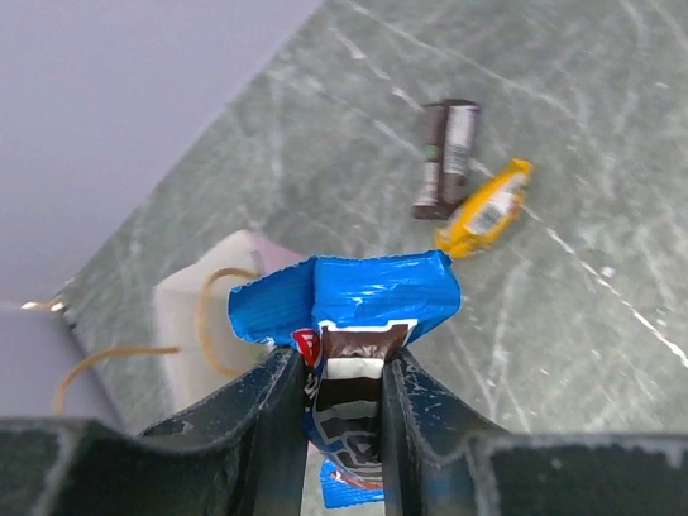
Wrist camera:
How far into the scene is point x=56, y=152, counting from the camera?
Around 55.1 cm.
What is the distance between point x=70, y=200 and point x=344, y=473, measured point to point?
Around 57.5 cm.
Guess how far point x=668, y=111 is from the lens.
Around 43.3 cm.
If I drew a straight line from point x=0, y=37 to point x=41, y=85, how long would it be?
Around 5.4 cm.
Which has the lower depth value, point x=344, y=473 or point x=208, y=392?
Point x=344, y=473.
